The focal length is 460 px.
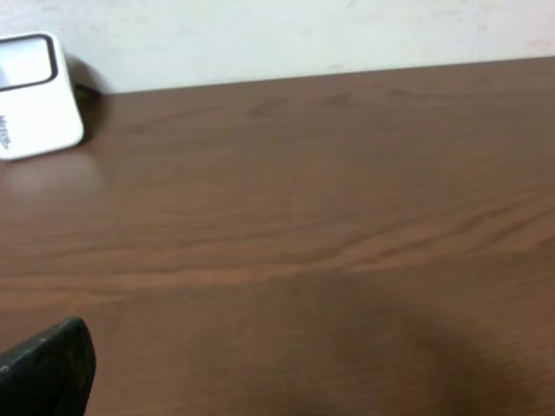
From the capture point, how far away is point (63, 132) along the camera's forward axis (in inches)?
18.41

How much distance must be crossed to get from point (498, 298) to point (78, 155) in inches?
15.63

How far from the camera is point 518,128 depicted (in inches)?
16.96

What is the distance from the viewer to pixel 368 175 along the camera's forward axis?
1.289ft

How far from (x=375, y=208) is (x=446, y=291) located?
0.094 m

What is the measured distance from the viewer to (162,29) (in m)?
0.535

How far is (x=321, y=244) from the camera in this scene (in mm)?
332

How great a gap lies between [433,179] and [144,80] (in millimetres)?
375

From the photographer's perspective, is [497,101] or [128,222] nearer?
[128,222]

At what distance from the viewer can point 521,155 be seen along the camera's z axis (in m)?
0.393

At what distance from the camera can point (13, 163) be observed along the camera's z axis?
1.529 feet

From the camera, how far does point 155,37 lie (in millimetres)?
540

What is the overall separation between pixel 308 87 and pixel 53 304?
357 mm

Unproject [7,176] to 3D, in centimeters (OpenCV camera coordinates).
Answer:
(-24.8, -2.9, 44.8)

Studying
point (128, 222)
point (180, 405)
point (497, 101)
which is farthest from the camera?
point (497, 101)

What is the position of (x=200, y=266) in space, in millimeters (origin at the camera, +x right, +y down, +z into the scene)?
(-52, 40, 328)

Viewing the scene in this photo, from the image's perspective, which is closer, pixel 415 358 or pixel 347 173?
pixel 415 358

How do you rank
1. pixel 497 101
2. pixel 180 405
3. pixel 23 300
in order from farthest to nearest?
pixel 497 101 > pixel 23 300 > pixel 180 405

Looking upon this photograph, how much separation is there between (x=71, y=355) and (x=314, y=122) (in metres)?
0.408

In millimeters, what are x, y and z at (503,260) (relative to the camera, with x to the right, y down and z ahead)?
(153, 36, 300)

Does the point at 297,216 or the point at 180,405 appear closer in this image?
the point at 180,405

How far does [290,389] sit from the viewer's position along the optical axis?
0.812 ft

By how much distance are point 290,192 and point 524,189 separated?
0.192m
